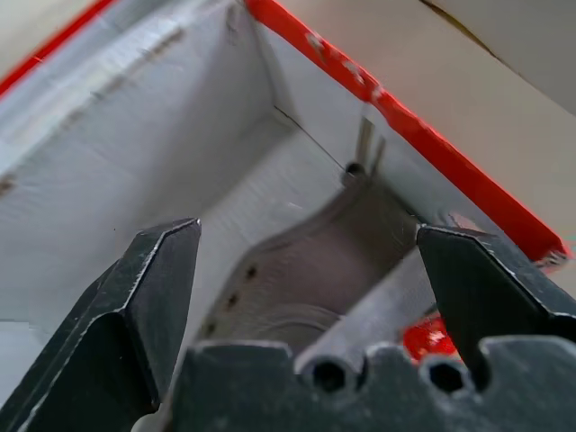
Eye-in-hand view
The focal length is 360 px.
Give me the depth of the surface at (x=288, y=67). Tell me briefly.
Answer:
Around 16.1 centimeters.
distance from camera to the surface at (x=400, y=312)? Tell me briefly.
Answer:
Somewhere near 11.4 centimeters.
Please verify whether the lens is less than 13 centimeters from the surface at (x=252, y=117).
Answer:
no
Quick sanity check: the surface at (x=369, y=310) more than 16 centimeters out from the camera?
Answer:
no
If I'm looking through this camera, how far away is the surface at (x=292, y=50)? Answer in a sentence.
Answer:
It's 14.7 centimeters away.
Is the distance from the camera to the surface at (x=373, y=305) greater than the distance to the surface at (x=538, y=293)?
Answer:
yes
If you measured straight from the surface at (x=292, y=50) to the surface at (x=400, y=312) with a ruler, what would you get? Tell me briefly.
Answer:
Around 11.0 centimeters.
